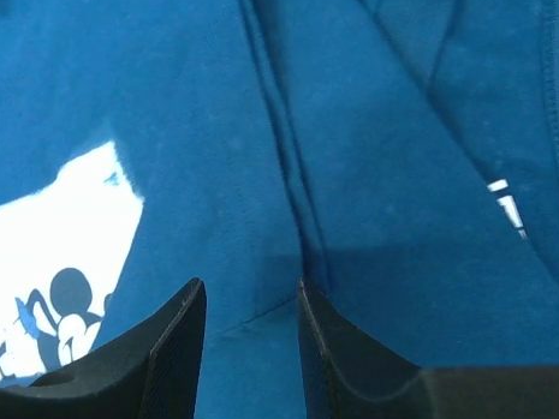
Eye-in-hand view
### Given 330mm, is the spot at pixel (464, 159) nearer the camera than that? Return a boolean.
true

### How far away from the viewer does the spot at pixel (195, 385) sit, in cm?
12.6cm from the camera.

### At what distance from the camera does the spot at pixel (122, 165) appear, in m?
Roughly 0.202m.

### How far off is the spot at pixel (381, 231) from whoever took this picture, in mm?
I'd estimate 156mm.

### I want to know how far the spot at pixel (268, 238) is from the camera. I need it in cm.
Around 17.3cm.

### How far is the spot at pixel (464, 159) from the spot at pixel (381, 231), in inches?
approx 1.3in

